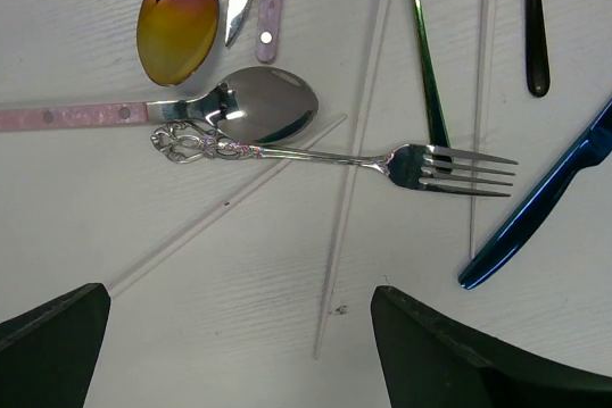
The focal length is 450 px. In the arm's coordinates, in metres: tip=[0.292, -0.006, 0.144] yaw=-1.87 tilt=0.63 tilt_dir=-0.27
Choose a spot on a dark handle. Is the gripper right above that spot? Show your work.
Dark handle: pixel (537, 55)
Spot straight below the gripper: (251, 218)
Gap right in the image ≈ 0.156 m
Gap up in the image ≈ 0.094 m
Image right, in the arm's axes = (cos(yaw), sin(yaw)) = (cos(-1.87), sin(-1.87)) = (-0.295, -0.956)
Image up, in the arm's axes = (-sin(yaw), cos(yaw)) = (0.956, -0.295)
Move = gap right · image right + gap up · image up = 0.156 · (-0.295, -0.956) + 0.094 · (0.956, -0.295) = (0.044, -0.177) m
Goal = tip + move = (0.292, -0.006) + (0.044, -0.177) = (0.336, -0.183) m
Distance to move = √(0.044² + (-0.177)²) = 0.182 m
Lined up (within 0.02 m)? 0.182 ≥ 0.02, so no
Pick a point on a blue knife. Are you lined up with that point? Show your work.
Blue knife: pixel (601, 138)
Spot straight below the gripper: (251, 218)
Gap right in the image ≈ 0.200 m
Gap up in the image ≈ 0.050 m
Image right, in the arm's axes = (cos(yaw), sin(yaw)) = (cos(-1.87), sin(-1.87)) = (-0.295, -0.956)
Image up, in the arm's axes = (-sin(yaw), cos(yaw)) = (0.956, -0.295)
Move = gap right · image right + gap up · image up = 0.200 · (-0.295, -0.956) + 0.050 · (0.956, -0.295) = (-0.011, -0.206) m
Goal = tip + move = (0.292, -0.006) + (-0.011, -0.206) = (0.281, -0.212) m
Distance to move = √((-0.011)² + (-0.206)²) = 0.206 m
Lined up (within 0.02 m)? 0.206 ≥ 0.02, so no
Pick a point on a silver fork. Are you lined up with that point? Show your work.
Silver fork: pixel (411, 166)
Spot straight below the gripper: (251, 218)
Gap right in the image ≈ 0.093 m
Gap up in the image ≈ 0.033 m
Image right, in the arm's axes = (cos(yaw), sin(yaw)) = (cos(-1.87), sin(-1.87)) = (-0.295, -0.956)
Image up, in the arm's axes = (-sin(yaw), cos(yaw)) = (0.956, -0.295)
Move = gap right · image right + gap up · image up = 0.093 · (-0.295, -0.956) + 0.033 · (0.956, -0.295) = (0.004, -0.099) m
Goal = tip + move = (0.292, -0.006) + (0.004, -0.099) = (0.296, -0.105) m
Distance to move = √(0.004² + (-0.099)²) = 0.099 m
Lined up (within 0.02 m)? 0.099 ≥ 0.02, so no
